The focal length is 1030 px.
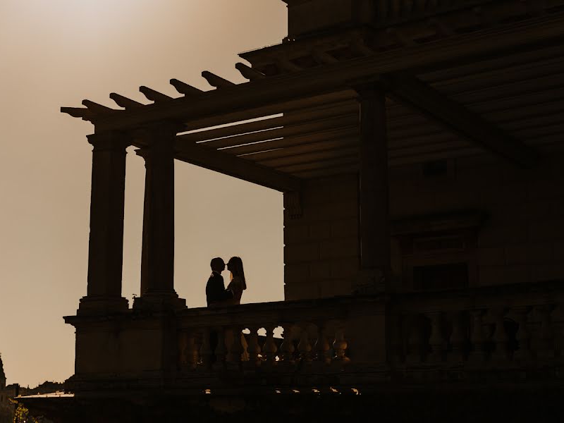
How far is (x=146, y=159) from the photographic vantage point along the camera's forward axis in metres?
16.3

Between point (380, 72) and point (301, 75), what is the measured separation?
117 centimetres

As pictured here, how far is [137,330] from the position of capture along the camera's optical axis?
44.5ft

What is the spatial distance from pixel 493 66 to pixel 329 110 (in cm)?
282

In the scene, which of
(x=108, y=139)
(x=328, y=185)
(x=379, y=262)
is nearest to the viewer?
(x=379, y=262)

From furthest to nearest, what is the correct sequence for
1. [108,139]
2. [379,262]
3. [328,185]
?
[328,185]
[108,139]
[379,262]

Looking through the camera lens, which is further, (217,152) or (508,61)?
(217,152)

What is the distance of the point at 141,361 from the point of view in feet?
44.0

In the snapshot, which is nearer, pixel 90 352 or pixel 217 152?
pixel 90 352

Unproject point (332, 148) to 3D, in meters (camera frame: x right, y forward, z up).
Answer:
(0.85, 17.41, 1.06)

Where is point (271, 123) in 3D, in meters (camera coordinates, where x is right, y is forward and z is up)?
(-0.15, 15.63, 1.33)

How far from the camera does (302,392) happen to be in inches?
463

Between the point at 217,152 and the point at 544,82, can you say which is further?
the point at 217,152

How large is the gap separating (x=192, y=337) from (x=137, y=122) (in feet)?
10.3

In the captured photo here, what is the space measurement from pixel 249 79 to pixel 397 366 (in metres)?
4.29

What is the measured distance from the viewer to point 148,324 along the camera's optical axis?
44.0 feet

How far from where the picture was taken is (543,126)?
16.0 metres

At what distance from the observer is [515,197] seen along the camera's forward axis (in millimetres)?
17261

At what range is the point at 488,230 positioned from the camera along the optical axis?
57.1 feet

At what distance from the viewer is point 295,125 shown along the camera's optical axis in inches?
626

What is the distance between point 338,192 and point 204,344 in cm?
670

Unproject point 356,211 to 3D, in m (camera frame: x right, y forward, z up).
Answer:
(1.35, 18.69, 0.01)

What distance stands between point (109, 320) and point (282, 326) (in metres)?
2.69
